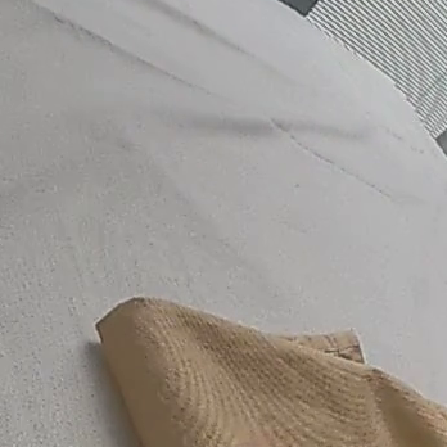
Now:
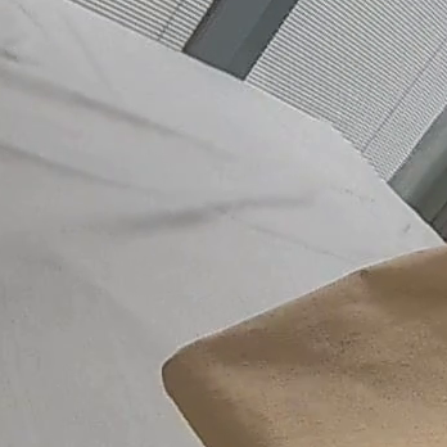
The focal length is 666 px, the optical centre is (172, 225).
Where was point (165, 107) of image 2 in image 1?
[230, 23]
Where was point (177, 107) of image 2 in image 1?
[242, 26]
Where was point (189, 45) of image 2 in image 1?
out of view
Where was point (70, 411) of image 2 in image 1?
[129, 286]
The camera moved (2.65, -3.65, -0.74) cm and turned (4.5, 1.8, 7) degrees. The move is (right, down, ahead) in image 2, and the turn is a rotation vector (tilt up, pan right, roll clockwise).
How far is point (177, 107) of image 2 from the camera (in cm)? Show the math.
Match in image 1: (242, 26)
Lens distortion: too large to triangulate
Estimated depth ≈ 92.4 cm
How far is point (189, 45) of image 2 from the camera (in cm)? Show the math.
Match in image 1: out of view, so can't triangulate
Estimated depth ≈ 152.2 cm
